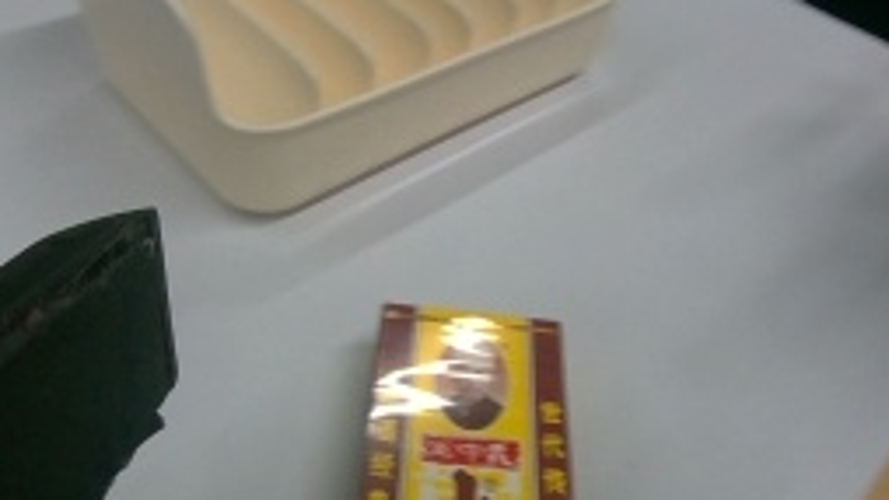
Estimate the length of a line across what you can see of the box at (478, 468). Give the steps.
True span ≈ 5.7 cm
Edge pixels: (365, 468), (572, 468)
Span in the image = 572 − 365 = 207 px
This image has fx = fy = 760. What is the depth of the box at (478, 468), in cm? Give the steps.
Depth = focal length × true span ÷ span in the image = 760 × 5.7 ÷ 207 = 20.9 cm
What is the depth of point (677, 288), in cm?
30.2
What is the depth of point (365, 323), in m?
0.267
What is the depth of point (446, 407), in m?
0.220
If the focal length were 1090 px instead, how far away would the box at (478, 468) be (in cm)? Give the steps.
Depth = focal length × true span ÷ span in the image = 1090 × 5.7 ÷ 207 = 30.0 cm
